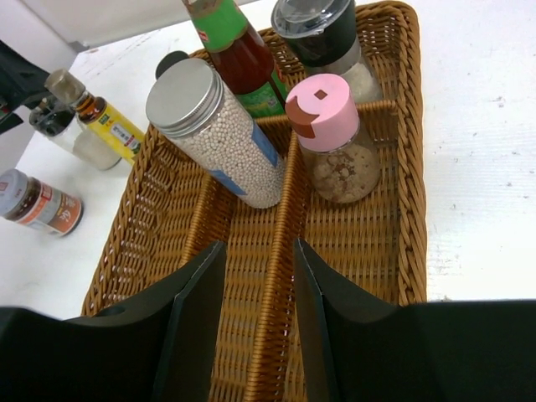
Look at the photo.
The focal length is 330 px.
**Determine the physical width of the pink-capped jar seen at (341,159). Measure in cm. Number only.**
5

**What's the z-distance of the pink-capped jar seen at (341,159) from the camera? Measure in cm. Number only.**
25

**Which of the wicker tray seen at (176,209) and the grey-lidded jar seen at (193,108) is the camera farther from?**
wicker tray

